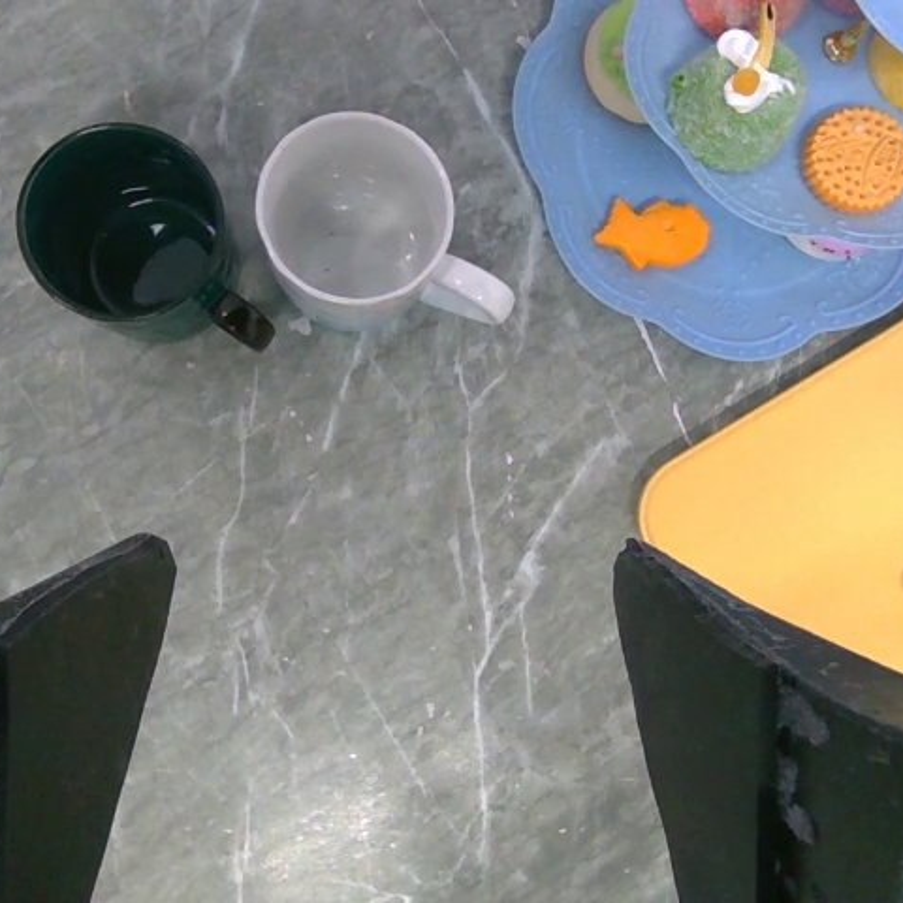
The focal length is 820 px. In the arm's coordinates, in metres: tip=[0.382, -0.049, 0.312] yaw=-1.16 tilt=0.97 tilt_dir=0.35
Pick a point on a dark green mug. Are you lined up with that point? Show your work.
Dark green mug: pixel (126, 245)
Where the gripper would land, going straight down: (359, 528)
Gap right in the picture ≈ -0.126 m
Gap up in the picture ≈ 0.149 m
Picture right, in the arm's axes = (cos(yaw), sin(yaw)) = (cos(-1.16), sin(-1.16)) = (0.399, -0.917)
Picture up, in the arm's axes = (-sin(yaw), cos(yaw)) = (0.917, 0.399)
Move = gap right * picture right + gap up * picture up = -0.126 * (0.399, -0.917) + 0.149 * (0.917, 0.399) = (0.086, 0.175) m
Goal = tip + move = (0.382, -0.049) + (0.086, 0.175) = (0.468, 0.126) m
Length of the move = sqrt(0.086^2 + 0.175^2) = 0.195 m
Lined up (within 0.02 m)? 0.195 >= 0.02, so no
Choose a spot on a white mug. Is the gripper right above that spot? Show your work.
White mug: pixel (354, 187)
Where the gripper would land, going straight down: (359, 528)
Gap right in the picture ≈ -0.006 m
Gap up in the picture ≈ 0.176 m
Picture right, in the arm's axes = (cos(yaw), sin(yaw)) = (cos(-1.16), sin(-1.16)) = (0.399, -0.917)
Picture up, in the arm's axes = (-sin(yaw), cos(yaw)) = (0.917, 0.399)
Move = gap right * picture right + gap up * picture up = -0.006 * (0.399, -0.917) + 0.176 * (0.917, 0.399) = (0.159, 0.076) m
Goal = tip + move = (0.382, -0.049) + (0.159, 0.076) = (0.541, 0.027) m
Length of the move = sqrt(0.159^2 + 0.076^2) = 0.176 m
Lined up (within 0.02 m)? 0.176 >= 0.02, so no
